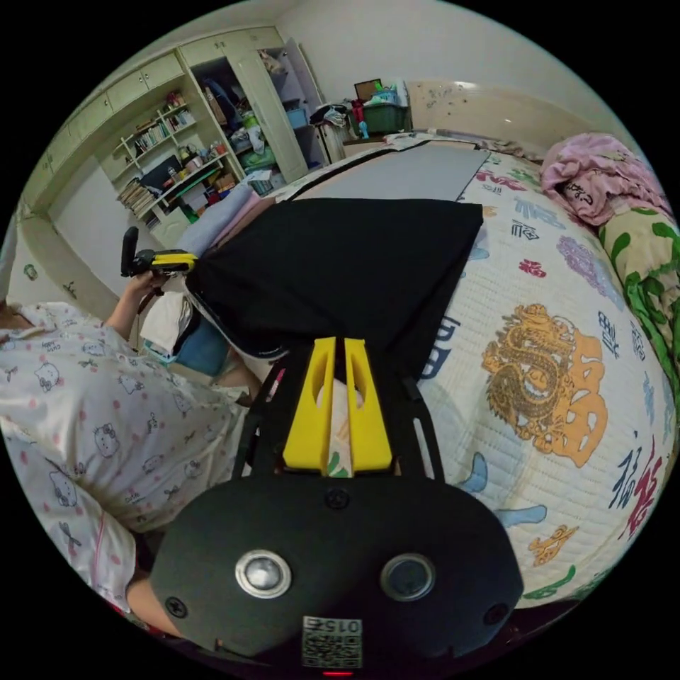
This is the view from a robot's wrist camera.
How far is the point at (333, 265) from me, looking through this camera (cm)? Reply in plain English.
Maybe 28.6 cm.

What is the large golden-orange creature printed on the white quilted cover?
A dragon

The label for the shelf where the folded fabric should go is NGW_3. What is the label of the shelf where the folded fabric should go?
The shelf label is NGW_3.

Estimate the distance between the camera and the spot at pixel (462, 344). [cm] Reply in plain English.
Depth: 20.0 cm.

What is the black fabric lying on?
The bed

Need to know the nearer one: the spot at pixel (292, 173) or the spot at pixel (287, 239). Reply in plain English.
The spot at pixel (287, 239) sits closer.

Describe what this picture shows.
A fisheye view of a bedroom where a person in a patterned white top holds a gripper over a black piece of fabric laid on a bed, with cluttered shelves in the background.

Find the depth of the spot at pixel (193, 213). [cm] Reply in plain English.
180.4 cm, roughly.

